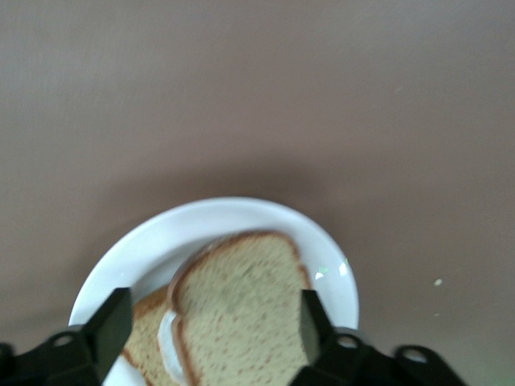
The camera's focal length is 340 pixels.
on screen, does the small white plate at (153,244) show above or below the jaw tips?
Above.
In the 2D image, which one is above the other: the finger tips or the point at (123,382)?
The finger tips.
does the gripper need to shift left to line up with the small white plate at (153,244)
Yes.
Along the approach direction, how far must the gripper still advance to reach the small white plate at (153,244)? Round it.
0.07 meters.
